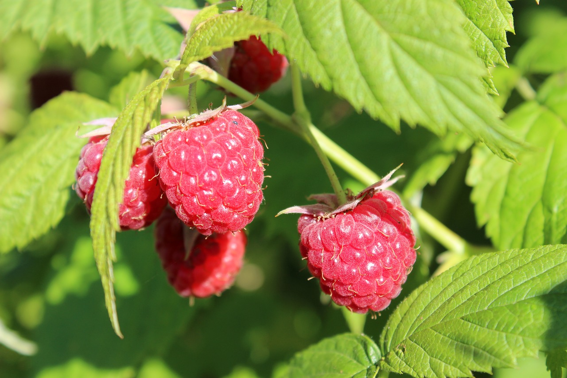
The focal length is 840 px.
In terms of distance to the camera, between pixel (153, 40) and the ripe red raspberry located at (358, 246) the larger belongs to pixel (153, 40).
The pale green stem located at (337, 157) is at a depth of 17.0 centimetres.
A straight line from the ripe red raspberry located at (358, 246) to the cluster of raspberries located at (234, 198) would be 2.4 centimetres long.
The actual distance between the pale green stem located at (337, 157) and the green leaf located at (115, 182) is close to 5.9 centimetres.
